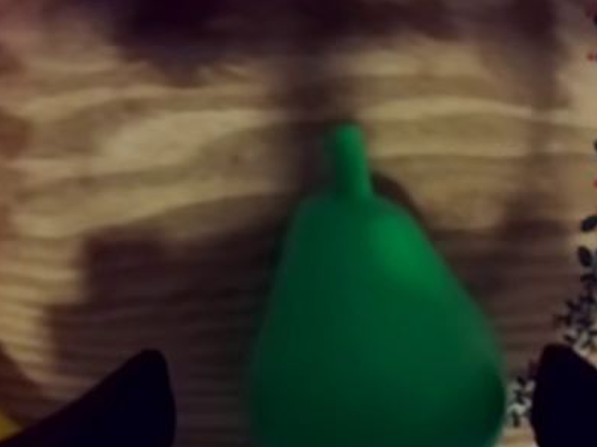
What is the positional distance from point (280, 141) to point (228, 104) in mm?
17

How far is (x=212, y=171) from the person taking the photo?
153 mm

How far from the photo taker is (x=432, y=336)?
11.4 centimetres

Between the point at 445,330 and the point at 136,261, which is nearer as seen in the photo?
the point at 445,330

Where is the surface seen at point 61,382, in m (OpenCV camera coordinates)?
(-0.071, 0.046, 0.160)

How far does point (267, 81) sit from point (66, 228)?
0.066m

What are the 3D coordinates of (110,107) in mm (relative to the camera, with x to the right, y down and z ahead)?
(-49, -30, 148)

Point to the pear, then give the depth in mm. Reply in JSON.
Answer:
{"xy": [376, 362], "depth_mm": 113}

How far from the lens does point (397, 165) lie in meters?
0.156

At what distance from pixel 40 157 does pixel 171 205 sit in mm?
39

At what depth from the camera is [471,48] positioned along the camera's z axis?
15.0 centimetres

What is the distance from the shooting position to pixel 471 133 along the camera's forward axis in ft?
0.507

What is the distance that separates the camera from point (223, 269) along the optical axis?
0.518ft

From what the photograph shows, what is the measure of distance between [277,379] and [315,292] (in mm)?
20

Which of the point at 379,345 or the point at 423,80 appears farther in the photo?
the point at 423,80

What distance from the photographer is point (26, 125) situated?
0.479 ft

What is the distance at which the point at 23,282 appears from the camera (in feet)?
0.506
